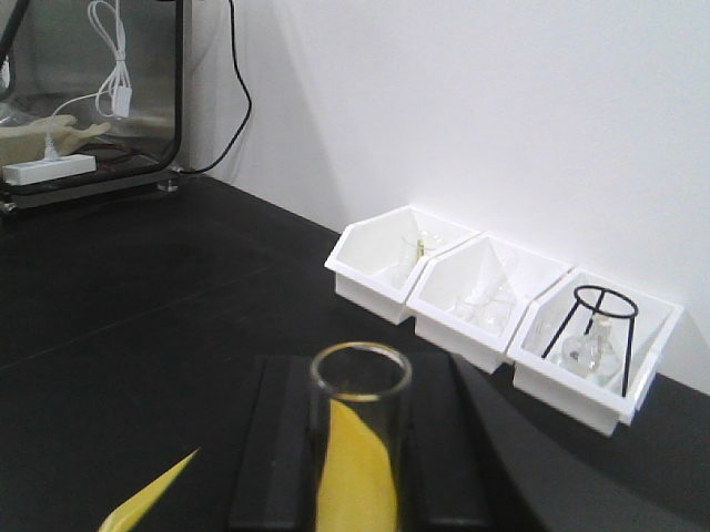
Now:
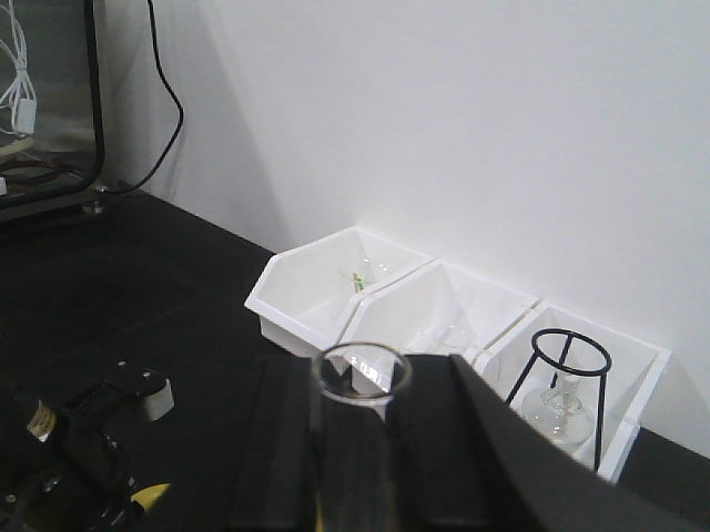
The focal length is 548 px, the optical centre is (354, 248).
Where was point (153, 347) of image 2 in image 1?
[249, 297]
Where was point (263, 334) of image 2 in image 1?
[337, 291]
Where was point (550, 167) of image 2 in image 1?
[588, 155]
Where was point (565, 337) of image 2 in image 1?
[599, 292]
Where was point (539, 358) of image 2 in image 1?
[580, 305]
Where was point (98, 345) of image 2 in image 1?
[204, 294]
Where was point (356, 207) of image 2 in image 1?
[411, 188]
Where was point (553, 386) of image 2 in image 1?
[586, 332]
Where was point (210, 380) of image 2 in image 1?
[301, 324]
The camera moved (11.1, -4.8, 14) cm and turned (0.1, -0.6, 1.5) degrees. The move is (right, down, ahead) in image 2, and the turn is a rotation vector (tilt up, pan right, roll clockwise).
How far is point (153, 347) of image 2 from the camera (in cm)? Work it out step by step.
Same point in image 1: (249, 297)
Lens distortion: small
Without the rotation = (249, 297) rotated by (-0.1, 0.6, -1.5) degrees = (256, 301)
Parallax in x = 256 − 153 = 103 px
Pixels from centre = 256 − 354 = -98 px
Depth = (focal length × move right − pixels from centre × move ahead) ÷ parallax = (548 × 11.1 − (-98) × 14) ÷ 103 = (6082.8 − (-1372)) ÷ 103 = 7454.8 ÷ 103 = 72.4 cm
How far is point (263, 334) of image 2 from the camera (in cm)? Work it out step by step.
Same point in image 1: (337, 291)
Lens distortion: small
Without the rotation = (337, 291) rotated by (-0.1, 0.6, -1.5) degrees = (344, 292)
Parallax in x = 344 − 263 = 81 px
Pixels from centre = 344 − 354 = -10 px
Depth = (focal length × move right − pixels from centre × move ahead) ÷ parallax = (548 × 11.1 − (-10) × 14) ÷ 81 = (6082.8 − (-140)) ÷ 81 = 6222.8 ÷ 81 = 76.8 cm
